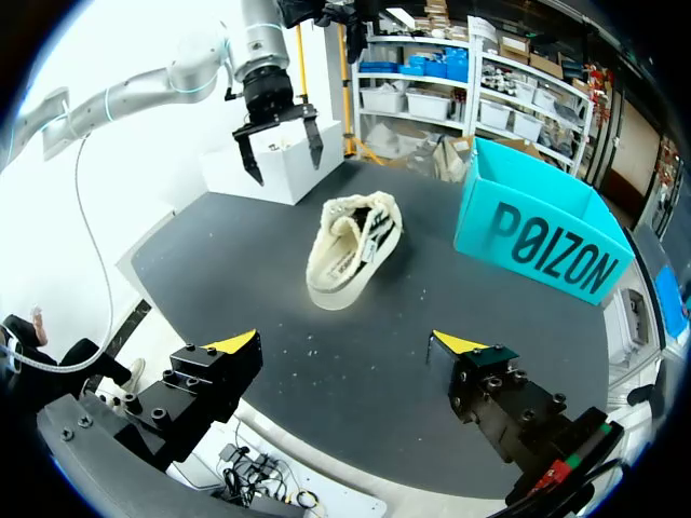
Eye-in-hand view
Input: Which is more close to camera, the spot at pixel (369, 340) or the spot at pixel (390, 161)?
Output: spot at pixel (369, 340)
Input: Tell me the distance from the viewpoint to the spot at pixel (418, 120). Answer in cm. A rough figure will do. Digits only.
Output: 186
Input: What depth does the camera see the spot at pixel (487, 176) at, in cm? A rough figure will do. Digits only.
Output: 50
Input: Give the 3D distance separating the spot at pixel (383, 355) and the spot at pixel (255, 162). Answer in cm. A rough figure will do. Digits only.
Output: 34
